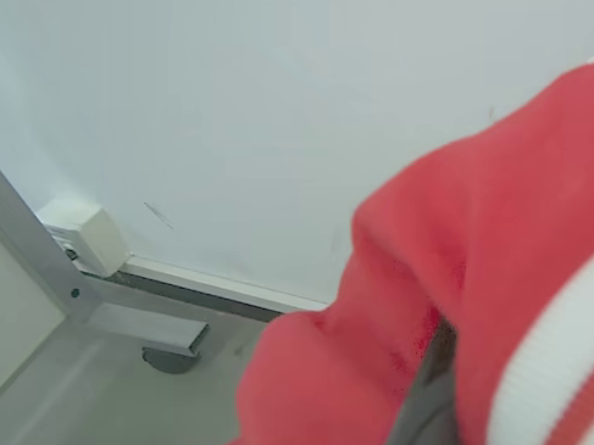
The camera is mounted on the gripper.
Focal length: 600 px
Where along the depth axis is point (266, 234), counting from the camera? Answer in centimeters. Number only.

64.4

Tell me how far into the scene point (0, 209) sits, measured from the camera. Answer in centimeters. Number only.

76.4

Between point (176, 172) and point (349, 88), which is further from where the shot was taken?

point (176, 172)

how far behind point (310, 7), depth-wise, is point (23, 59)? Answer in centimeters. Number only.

21.1

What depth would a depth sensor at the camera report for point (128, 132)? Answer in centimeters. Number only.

66.1

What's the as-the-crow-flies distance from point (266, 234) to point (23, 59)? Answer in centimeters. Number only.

28.3

